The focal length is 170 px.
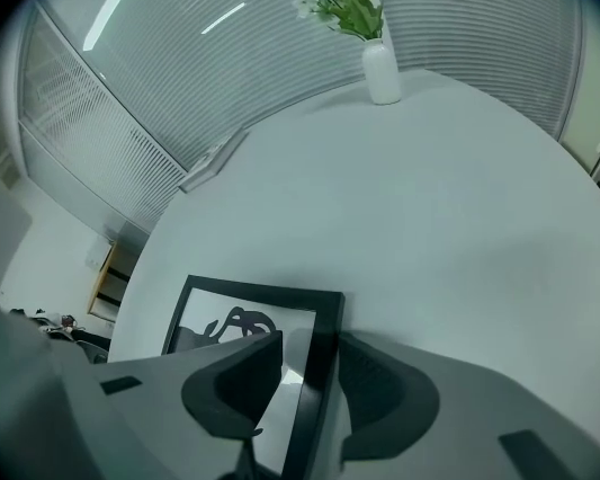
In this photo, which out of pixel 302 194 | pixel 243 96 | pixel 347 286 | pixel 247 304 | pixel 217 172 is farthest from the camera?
pixel 243 96

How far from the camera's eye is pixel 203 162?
471 millimetres

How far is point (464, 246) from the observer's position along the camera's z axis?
9.3 centimetres

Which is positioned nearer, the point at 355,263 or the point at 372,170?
the point at 355,263

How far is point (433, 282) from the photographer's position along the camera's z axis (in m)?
0.093

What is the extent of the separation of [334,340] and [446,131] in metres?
0.282

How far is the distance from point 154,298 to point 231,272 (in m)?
0.213

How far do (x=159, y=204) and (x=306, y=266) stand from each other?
4.762ft

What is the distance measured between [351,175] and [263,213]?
120 millimetres

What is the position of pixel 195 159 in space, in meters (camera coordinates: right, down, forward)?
(-0.558, -0.432, 0.793)

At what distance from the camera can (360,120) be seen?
0.263 metres

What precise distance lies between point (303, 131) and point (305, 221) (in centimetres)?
26.9

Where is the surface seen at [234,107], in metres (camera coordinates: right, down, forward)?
(-0.272, -0.545, 0.587)

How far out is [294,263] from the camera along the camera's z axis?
0.506 ft

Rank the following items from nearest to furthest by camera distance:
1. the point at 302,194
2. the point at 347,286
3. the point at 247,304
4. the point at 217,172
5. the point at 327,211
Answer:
the point at 347,286 → the point at 247,304 → the point at 327,211 → the point at 302,194 → the point at 217,172

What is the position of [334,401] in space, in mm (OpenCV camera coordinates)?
(20, 99, 78)

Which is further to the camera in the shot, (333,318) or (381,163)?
(381,163)

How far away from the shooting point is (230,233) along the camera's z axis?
233 mm

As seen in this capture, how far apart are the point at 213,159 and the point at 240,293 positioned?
0.436m

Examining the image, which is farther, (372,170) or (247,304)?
(372,170)

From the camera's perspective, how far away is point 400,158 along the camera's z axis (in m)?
0.170

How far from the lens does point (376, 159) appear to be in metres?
0.185

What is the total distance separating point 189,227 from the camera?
328 millimetres
